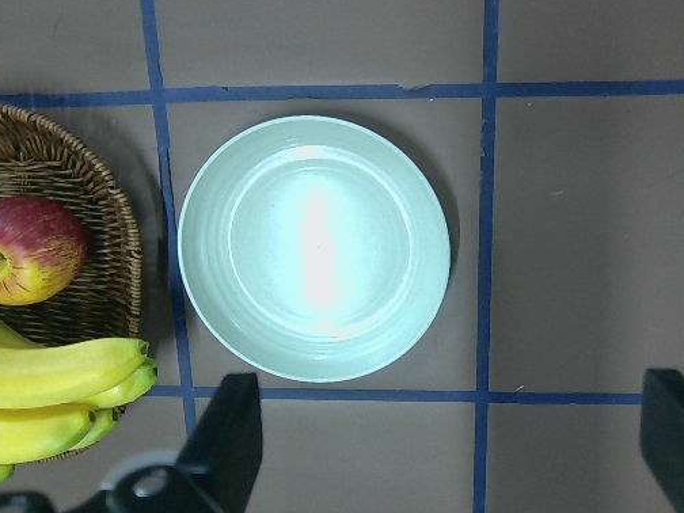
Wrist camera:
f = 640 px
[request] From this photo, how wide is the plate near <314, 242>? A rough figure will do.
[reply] Around 8 inches.
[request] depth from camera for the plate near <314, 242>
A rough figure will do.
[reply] Around 19 inches.
